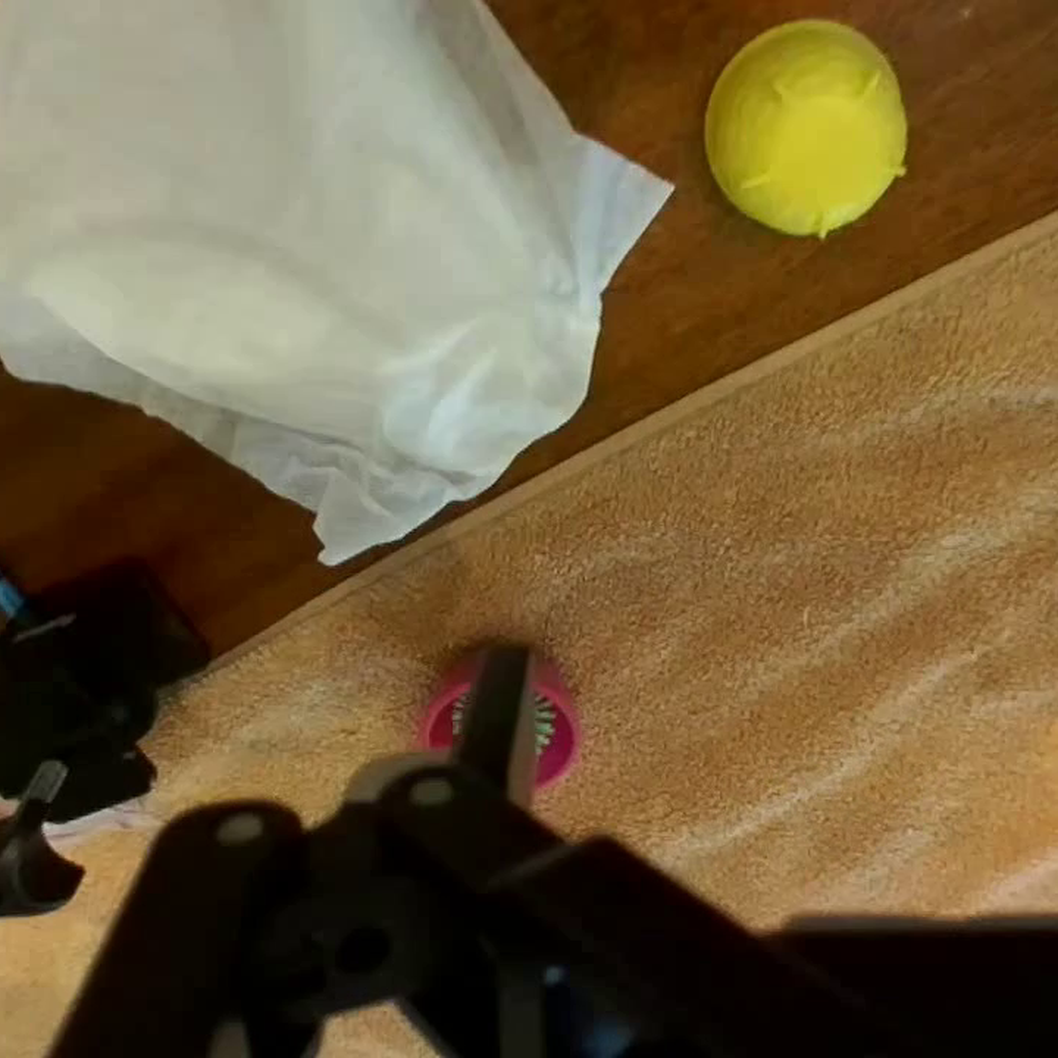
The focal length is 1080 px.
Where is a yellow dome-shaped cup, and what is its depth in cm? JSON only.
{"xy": [803, 130], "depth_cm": 29.6}
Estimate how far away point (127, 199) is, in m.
0.313
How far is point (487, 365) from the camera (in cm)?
32.1
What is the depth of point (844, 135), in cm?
29.7
